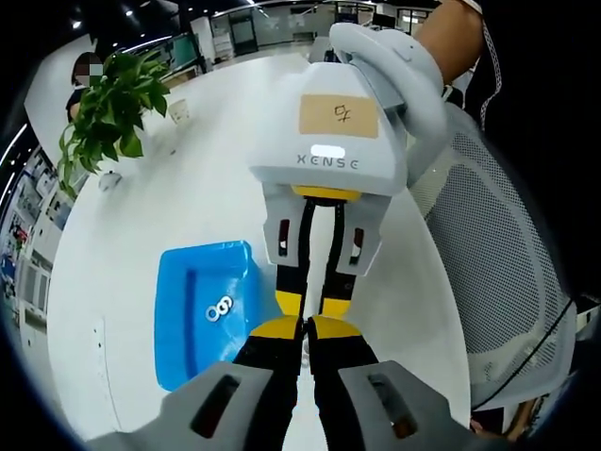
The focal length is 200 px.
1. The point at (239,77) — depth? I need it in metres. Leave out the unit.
0.746
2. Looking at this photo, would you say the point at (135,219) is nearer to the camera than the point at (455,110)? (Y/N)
N
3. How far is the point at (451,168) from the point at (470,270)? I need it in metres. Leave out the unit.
0.159
